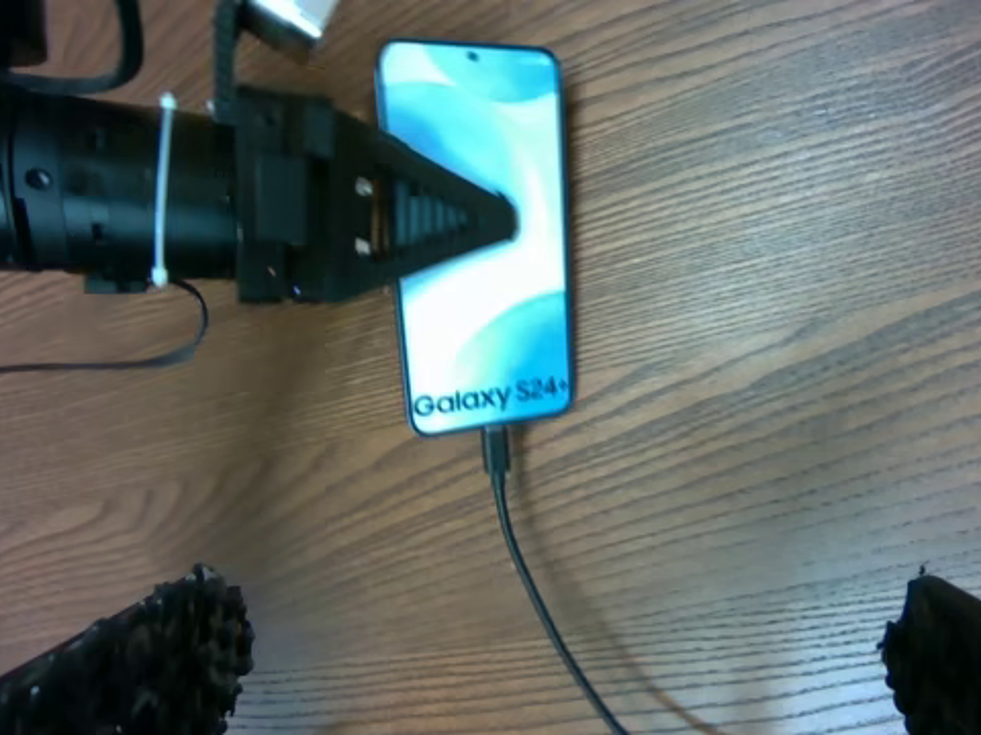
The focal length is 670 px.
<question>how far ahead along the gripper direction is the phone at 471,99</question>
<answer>8 in</answer>
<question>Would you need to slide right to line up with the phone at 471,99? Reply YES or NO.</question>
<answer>NO</answer>
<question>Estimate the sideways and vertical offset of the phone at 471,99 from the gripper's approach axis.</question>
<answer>2 in to the left, 2 in up</answer>
